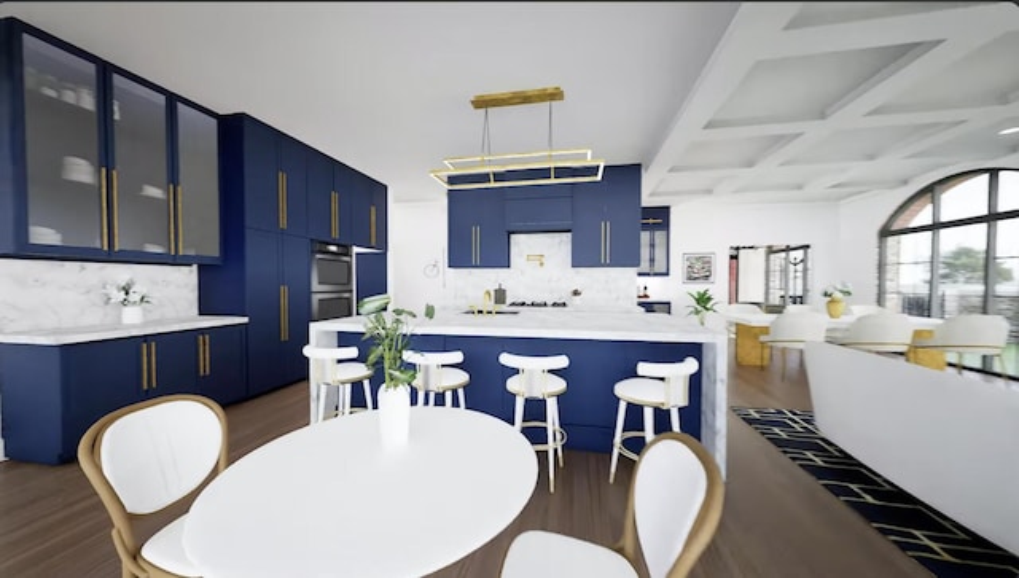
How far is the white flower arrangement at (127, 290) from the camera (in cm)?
287.9
